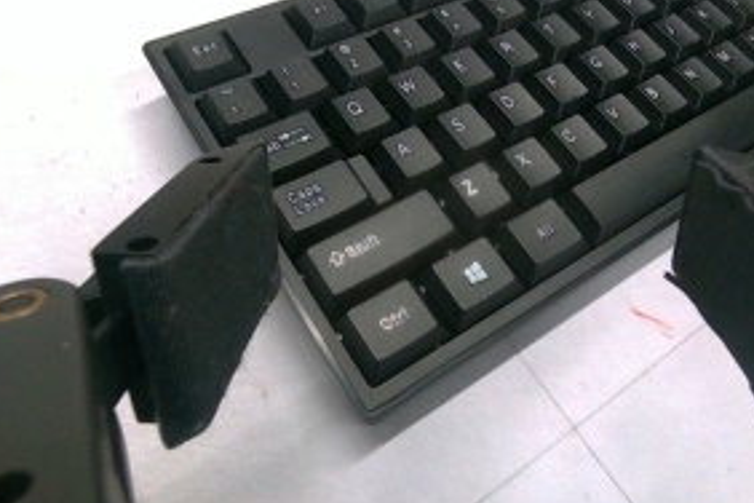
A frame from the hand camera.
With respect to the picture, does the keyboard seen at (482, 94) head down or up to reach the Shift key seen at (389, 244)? down
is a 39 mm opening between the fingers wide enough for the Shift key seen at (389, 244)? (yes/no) yes
